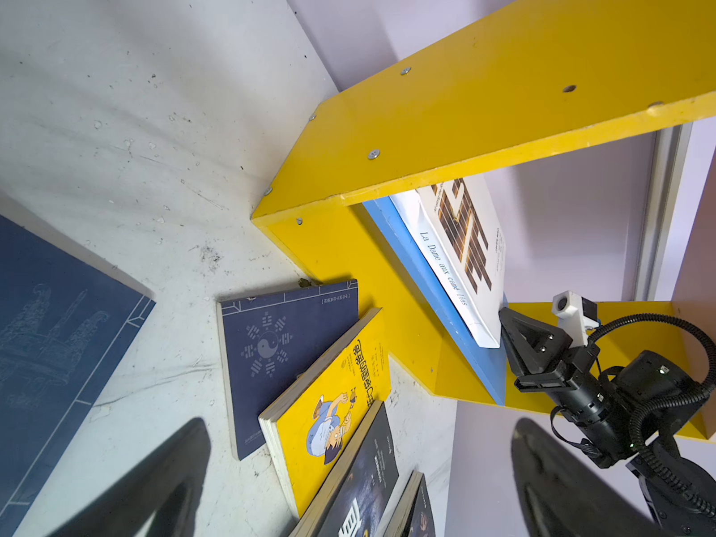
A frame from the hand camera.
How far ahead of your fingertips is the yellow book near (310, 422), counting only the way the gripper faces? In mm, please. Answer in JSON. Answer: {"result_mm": 152}
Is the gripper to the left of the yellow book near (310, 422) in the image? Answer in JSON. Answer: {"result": false}
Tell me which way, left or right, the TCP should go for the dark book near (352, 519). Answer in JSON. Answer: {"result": "left"}
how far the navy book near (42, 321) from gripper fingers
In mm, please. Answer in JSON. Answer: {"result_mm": 200}
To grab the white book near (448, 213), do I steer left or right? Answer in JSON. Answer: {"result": "right"}
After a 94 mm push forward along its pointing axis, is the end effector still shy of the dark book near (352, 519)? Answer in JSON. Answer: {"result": true}
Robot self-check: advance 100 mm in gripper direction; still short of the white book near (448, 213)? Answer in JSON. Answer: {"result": true}
